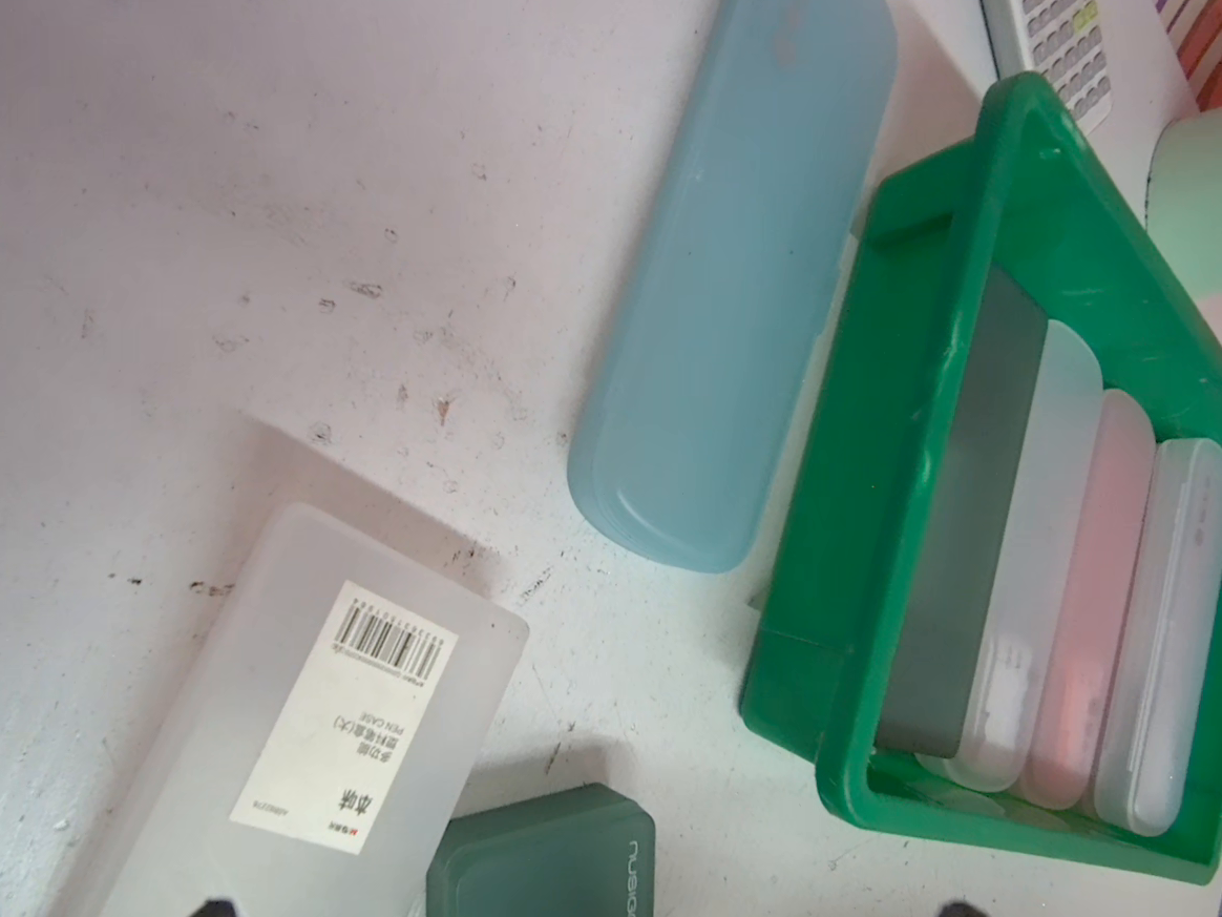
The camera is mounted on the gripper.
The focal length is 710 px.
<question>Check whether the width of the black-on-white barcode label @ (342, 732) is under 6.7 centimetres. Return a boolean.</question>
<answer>True</answer>
